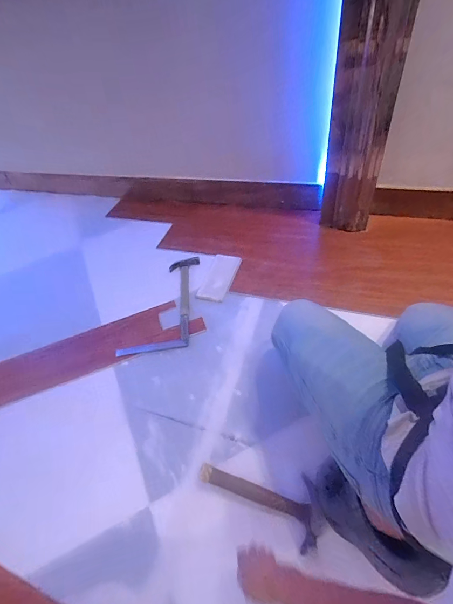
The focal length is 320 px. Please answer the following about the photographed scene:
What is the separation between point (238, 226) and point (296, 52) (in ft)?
1.946

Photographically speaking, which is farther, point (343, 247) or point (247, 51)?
point (343, 247)

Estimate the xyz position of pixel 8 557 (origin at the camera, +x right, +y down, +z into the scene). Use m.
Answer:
(-0.478, 0.560, 0.692)

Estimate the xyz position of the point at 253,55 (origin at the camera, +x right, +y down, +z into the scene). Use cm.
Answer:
(7.2, -65.5, 84.0)

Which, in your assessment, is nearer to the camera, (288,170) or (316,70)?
(316,70)

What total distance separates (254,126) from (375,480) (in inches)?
41.84

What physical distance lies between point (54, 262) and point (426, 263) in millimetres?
1654

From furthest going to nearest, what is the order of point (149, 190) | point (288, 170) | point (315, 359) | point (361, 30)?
point (149, 190) → point (288, 170) → point (361, 30) → point (315, 359)

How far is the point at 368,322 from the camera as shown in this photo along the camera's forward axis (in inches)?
37.41

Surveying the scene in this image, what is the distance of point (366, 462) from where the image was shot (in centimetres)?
46.0

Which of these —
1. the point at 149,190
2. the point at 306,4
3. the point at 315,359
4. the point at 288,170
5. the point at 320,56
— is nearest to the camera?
the point at 315,359

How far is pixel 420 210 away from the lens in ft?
3.846

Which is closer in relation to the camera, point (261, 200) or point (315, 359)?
point (315, 359)

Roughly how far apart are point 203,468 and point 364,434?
410 millimetres

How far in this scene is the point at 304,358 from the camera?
0.600m

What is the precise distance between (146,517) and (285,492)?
12.62 inches

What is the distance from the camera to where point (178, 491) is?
0.751 m

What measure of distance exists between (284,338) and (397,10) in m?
0.789

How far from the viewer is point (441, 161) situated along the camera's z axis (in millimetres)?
1032

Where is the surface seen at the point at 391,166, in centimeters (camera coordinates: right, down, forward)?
(54.8, -44.9, 104.6)

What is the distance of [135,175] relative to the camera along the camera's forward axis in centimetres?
147.0

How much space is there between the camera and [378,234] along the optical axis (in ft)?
3.888

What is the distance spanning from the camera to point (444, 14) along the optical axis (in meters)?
0.746
